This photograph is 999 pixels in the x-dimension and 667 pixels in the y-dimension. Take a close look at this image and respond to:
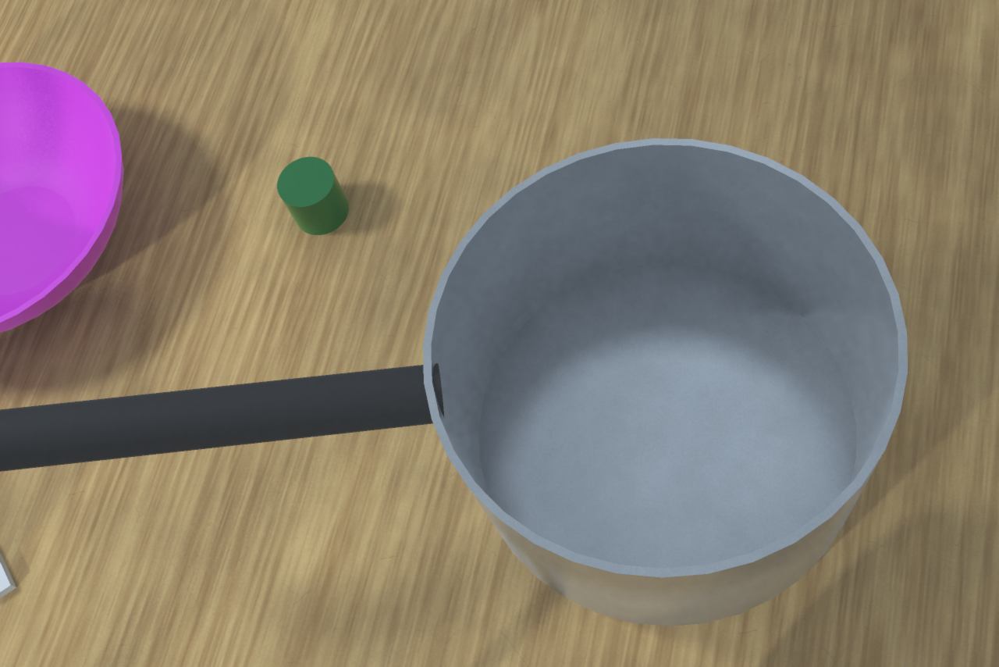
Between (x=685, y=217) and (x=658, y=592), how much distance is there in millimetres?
166

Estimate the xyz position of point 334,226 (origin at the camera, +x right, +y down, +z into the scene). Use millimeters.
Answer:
(-80, -52, 560)

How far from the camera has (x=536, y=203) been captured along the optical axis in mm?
456

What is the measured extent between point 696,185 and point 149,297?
0.272 meters

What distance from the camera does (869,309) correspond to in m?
0.429

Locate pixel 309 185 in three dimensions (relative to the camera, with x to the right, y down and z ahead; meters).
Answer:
(-0.090, -0.070, 0.543)

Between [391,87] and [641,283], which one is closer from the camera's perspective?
[641,283]

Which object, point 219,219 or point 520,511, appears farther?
point 219,219

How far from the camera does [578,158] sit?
0.445 meters

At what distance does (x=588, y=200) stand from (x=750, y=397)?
0.109 metres

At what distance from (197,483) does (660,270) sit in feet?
0.752

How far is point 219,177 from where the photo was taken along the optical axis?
1.921 ft

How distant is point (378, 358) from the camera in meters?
0.529

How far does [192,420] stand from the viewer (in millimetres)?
407

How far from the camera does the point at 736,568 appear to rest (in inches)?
14.69

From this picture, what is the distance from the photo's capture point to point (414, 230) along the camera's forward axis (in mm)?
555

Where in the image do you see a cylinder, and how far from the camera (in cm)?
(313,195), 54.0 cm
